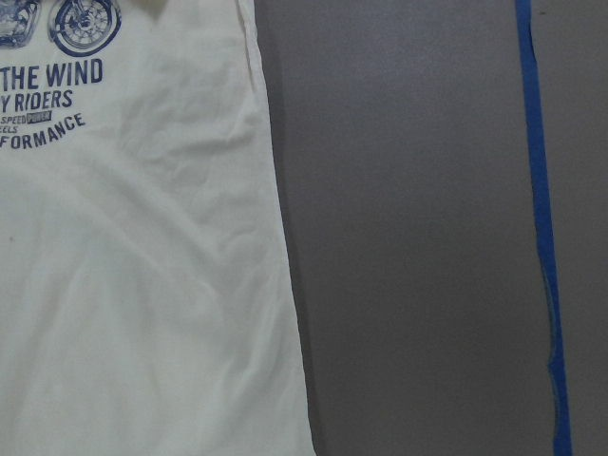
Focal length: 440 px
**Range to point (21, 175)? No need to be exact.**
288 mm

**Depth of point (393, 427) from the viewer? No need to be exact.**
252 mm

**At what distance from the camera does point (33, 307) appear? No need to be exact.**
274 mm

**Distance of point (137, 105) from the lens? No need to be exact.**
293 mm

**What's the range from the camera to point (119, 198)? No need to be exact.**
282 mm

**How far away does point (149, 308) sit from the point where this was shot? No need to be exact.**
270 mm

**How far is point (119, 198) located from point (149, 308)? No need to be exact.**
74 mm

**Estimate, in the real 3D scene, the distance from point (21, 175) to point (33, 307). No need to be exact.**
87 mm

